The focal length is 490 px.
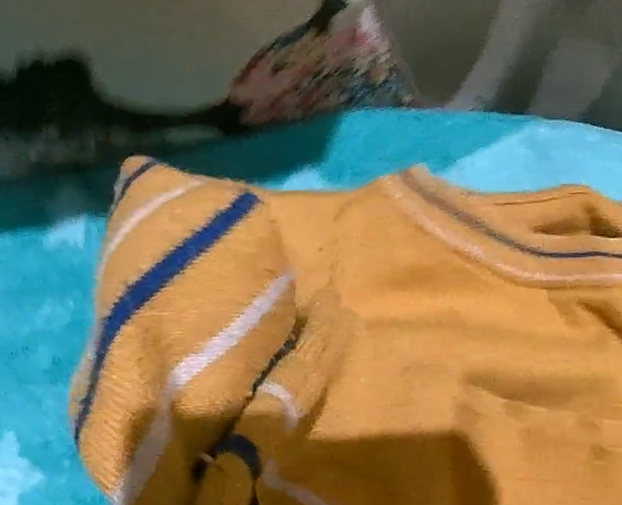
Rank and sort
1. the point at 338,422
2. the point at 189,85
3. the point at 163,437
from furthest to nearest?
1. the point at 189,85
2. the point at 338,422
3. the point at 163,437

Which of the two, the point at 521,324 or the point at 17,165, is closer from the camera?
the point at 521,324

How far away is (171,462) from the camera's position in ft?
0.292

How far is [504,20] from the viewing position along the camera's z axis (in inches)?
10.73

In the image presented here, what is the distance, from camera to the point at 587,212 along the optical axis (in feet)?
0.645

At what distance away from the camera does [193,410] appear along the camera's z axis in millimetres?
99

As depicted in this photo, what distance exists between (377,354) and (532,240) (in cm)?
8.7

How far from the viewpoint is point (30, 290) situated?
23.8 centimetres

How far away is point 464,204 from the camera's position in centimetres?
19.8

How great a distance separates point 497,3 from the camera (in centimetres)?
26.2

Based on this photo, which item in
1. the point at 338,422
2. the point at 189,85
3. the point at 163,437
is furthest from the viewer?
the point at 189,85

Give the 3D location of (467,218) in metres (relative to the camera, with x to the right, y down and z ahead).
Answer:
(0.064, -0.016, 0.194)

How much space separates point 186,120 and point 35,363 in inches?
5.90

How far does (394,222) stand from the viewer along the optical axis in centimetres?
19.4

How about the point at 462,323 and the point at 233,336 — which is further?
the point at 462,323

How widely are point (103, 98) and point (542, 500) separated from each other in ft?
0.795

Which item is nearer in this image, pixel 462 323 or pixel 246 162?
pixel 462 323

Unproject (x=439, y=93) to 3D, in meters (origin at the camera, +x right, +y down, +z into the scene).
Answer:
(0.099, -0.120, 0.345)

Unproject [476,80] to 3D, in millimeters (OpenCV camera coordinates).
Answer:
(123, -126, 326)

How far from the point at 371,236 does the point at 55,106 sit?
0.510ft

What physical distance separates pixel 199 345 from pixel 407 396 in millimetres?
77

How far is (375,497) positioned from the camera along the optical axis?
5.19 inches

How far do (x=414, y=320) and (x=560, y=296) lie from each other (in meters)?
0.067
